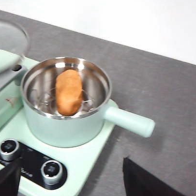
**how far is the potato at (69, 91) off the gripper centerline, left or right in mm? Digits only. Count right as positive.**
-5

**How far in front of the tool tip does the potato at (69, 91) sit along the approach axis, ignoring sideways offset in mm? Digits only.**
255

